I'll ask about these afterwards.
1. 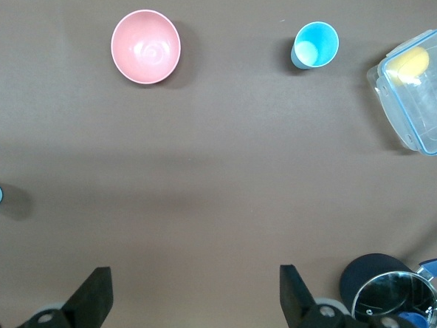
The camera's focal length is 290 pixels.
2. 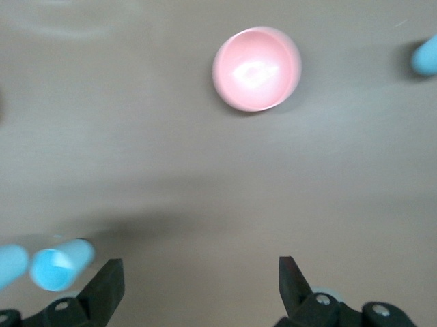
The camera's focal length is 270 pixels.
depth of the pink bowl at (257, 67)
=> 46.8cm
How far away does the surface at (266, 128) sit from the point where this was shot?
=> 48.5cm
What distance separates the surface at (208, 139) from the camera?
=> 49.4cm
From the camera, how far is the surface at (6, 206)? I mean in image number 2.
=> 53.7cm
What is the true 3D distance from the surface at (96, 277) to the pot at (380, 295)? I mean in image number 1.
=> 64.8cm
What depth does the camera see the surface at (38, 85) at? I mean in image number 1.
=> 60.3cm
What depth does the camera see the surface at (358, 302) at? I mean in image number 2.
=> 50.1cm
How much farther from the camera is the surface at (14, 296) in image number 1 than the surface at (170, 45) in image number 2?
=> 21.3cm
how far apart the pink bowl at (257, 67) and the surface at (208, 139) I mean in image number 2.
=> 15.5cm
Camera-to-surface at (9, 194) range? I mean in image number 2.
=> 53.4cm
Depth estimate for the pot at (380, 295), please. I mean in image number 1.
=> 59.5cm
